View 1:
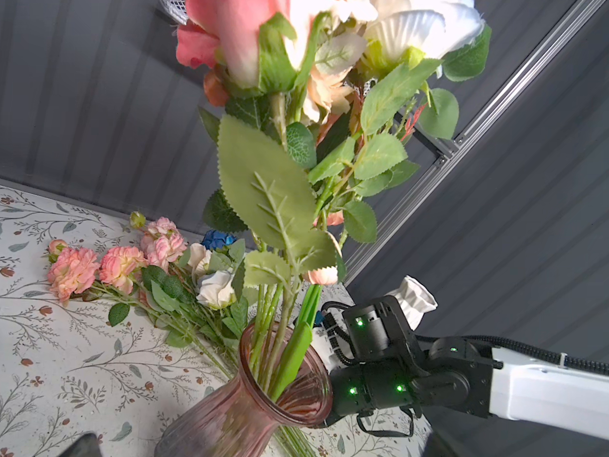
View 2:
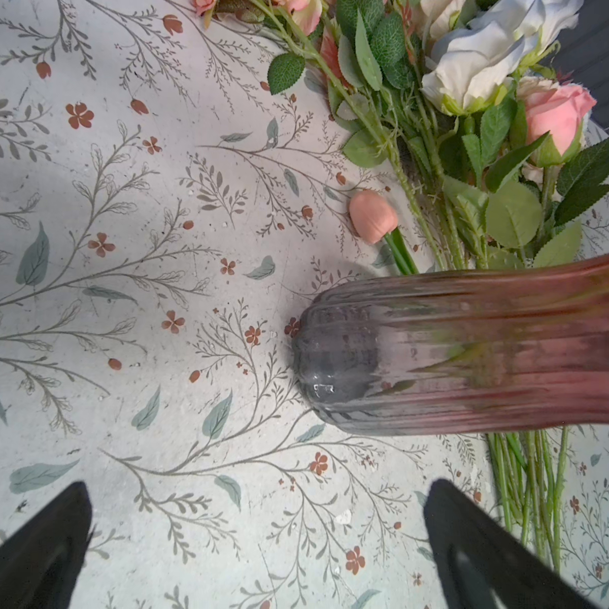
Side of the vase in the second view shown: right.
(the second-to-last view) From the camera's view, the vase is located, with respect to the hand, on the left.
